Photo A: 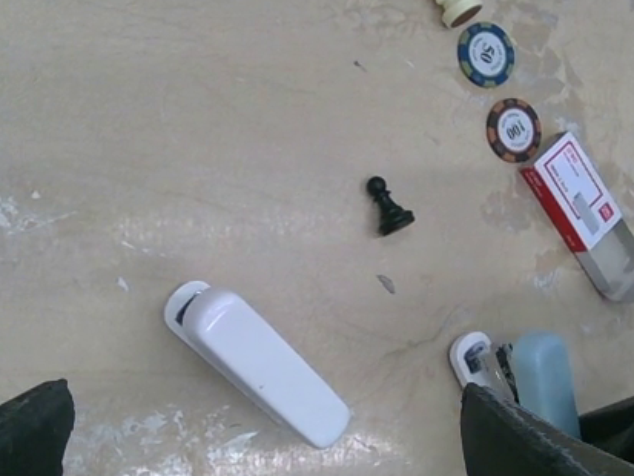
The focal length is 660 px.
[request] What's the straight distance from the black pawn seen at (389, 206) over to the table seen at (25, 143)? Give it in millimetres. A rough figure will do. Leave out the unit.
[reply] 190
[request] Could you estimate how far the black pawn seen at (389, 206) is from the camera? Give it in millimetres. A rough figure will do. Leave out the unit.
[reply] 371
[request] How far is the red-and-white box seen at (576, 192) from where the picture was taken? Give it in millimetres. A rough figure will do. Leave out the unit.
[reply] 416
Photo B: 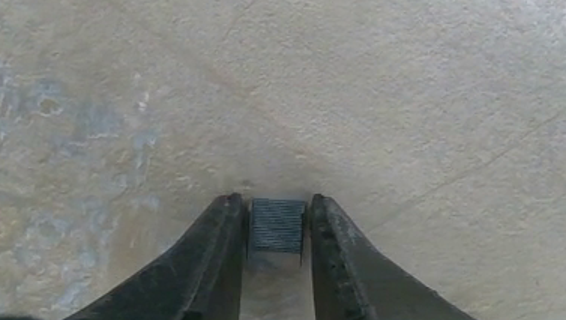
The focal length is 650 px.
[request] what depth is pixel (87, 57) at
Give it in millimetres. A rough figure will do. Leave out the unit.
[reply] 143
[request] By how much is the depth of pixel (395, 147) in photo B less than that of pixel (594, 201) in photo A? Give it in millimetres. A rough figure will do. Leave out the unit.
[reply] 275
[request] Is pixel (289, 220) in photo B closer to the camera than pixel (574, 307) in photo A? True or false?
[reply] true
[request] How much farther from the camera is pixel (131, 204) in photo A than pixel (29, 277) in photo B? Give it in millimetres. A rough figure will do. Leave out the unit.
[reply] 169
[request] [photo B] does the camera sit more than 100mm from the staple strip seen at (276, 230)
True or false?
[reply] true
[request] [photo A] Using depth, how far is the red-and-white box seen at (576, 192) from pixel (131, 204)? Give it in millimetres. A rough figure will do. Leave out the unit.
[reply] 269
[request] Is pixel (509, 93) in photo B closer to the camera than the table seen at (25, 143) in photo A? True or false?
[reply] true
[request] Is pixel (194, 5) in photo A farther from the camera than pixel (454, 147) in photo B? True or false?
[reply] true
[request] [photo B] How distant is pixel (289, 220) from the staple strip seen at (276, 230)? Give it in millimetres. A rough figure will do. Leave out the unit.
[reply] 4
